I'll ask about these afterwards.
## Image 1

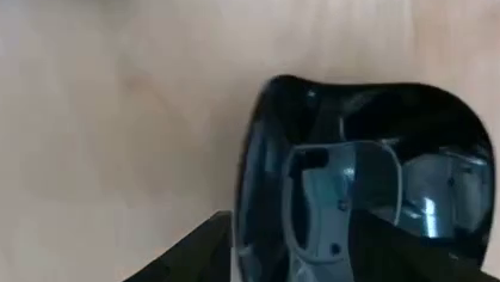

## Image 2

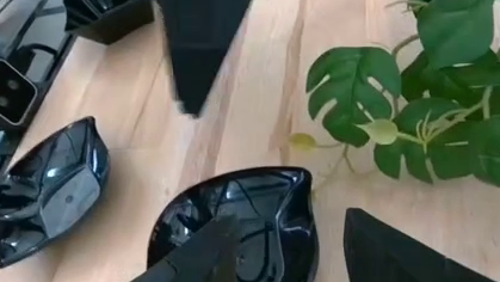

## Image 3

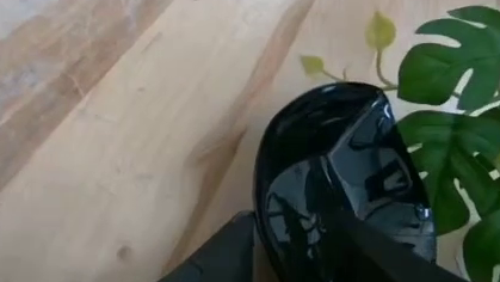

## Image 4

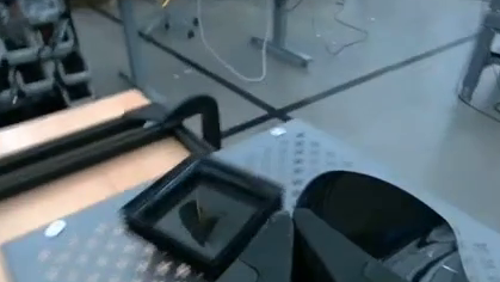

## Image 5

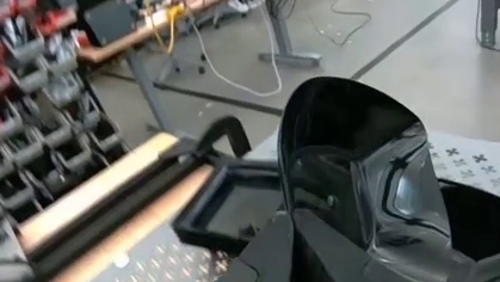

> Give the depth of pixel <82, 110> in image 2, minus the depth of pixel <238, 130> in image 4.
-1.815 m
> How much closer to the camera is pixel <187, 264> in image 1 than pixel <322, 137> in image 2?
0.170 m
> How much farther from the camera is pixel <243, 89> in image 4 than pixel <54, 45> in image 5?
0.701 m
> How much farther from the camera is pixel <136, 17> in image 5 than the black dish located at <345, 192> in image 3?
2.087 m
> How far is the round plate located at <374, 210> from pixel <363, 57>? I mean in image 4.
2.903 m
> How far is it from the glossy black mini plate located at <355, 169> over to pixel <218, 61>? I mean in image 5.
3.527 m
